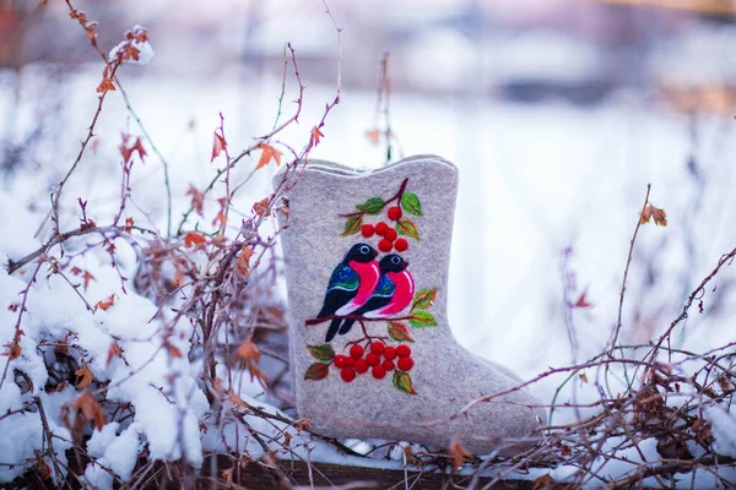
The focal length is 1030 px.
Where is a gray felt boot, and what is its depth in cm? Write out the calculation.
Location: (388, 312)
Edge pixels: (324, 163), (444, 445)
Apparent size = √((444 − 324)² + (445 − 163)²) = 306 px
Actual size ≈ 25.0 cm
Distance = focal length × actual size ÷ apparent size = 1030 × 25.0 ÷ 306 = 84.2 cm
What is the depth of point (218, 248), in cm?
77.4
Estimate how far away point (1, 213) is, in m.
0.91
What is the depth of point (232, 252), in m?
0.77
